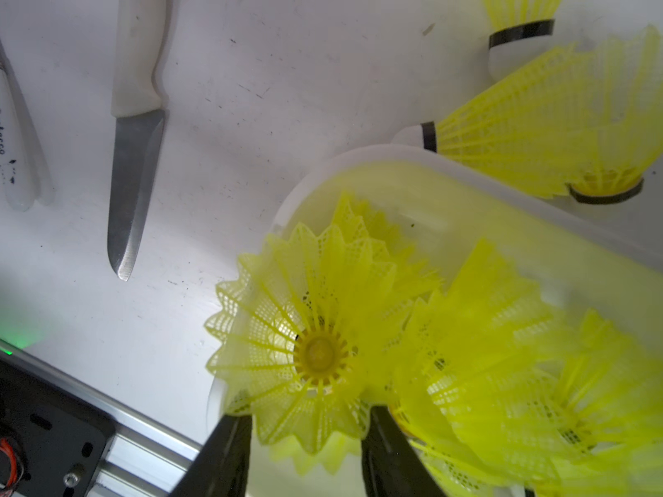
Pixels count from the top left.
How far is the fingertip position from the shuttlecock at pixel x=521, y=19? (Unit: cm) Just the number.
19.6
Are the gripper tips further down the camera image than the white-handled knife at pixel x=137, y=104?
yes
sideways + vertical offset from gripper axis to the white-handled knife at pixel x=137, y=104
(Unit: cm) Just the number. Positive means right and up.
[-9.3, 8.5]
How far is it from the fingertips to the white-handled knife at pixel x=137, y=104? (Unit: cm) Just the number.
16.8
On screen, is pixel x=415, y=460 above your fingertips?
no
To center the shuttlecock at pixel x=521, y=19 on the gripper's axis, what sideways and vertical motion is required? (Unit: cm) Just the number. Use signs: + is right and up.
[10.9, 12.1]
